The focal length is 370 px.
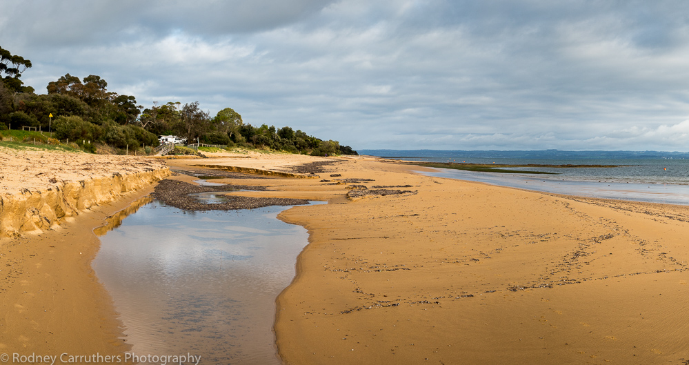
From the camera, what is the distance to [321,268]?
306 inches

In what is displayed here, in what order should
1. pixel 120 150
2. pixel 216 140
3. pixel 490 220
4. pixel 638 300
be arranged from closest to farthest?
pixel 638 300 < pixel 490 220 < pixel 120 150 < pixel 216 140

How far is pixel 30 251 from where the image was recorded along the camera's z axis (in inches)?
277

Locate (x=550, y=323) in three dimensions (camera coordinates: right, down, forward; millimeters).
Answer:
(2729, 1862, 4930)

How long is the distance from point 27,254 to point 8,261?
549 millimetres

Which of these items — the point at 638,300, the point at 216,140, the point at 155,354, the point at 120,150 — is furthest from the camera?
the point at 216,140

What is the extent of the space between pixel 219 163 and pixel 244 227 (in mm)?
35301

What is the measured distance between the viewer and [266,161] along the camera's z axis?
172 ft

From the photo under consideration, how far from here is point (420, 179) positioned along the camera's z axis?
30.0 meters

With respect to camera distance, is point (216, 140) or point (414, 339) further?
point (216, 140)

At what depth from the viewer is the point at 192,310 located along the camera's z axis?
5.80 metres

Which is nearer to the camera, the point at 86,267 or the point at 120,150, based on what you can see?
the point at 86,267

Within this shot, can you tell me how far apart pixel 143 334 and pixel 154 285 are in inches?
78.5

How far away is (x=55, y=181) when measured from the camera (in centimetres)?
1009

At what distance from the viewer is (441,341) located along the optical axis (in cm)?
463

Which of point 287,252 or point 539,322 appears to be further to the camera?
point 287,252

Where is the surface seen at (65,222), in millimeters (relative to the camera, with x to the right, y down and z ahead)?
(-7292, 1047, 9750)

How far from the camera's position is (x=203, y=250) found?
9.33m

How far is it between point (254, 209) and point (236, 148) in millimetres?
62460

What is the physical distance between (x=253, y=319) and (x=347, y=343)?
167cm

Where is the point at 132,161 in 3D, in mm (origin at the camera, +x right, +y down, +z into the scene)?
(-17594, -1771, 30859)

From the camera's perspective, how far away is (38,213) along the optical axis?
838cm

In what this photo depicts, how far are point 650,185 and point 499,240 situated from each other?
36391mm
